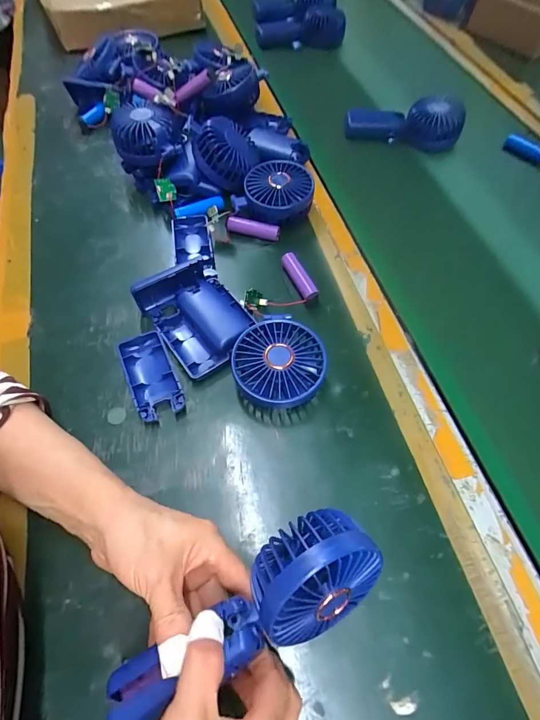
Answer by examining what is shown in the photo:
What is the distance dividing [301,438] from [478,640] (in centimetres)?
19.7

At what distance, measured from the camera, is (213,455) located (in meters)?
0.33

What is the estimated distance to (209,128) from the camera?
46.0cm

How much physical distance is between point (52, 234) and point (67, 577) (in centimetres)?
39.4

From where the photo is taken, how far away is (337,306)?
1.370 ft

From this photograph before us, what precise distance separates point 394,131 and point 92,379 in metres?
0.59

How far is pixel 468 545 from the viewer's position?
0.30m

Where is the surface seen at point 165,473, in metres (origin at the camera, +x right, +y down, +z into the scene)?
(-0.093, 0.100, 0.323)

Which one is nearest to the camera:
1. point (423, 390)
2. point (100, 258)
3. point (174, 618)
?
point (174, 618)

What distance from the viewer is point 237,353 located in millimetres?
338

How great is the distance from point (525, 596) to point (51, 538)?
370mm

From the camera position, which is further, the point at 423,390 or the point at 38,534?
the point at 423,390

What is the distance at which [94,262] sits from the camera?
0.44m

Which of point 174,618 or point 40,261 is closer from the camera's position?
point 174,618

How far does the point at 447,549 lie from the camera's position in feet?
0.98

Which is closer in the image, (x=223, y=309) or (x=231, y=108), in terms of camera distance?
(x=223, y=309)

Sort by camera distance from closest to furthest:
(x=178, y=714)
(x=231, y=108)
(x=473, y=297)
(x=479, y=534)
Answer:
(x=178, y=714)
(x=479, y=534)
(x=231, y=108)
(x=473, y=297)

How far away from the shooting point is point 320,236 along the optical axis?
469 millimetres

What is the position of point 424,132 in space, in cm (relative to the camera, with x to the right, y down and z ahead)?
(24.4, -35.8, 57.6)

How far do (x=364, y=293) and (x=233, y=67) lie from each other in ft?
1.39

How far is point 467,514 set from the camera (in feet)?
1.02

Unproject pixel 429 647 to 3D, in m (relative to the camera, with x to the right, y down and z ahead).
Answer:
(0.117, 0.211, 0.268)

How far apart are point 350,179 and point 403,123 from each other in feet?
0.38
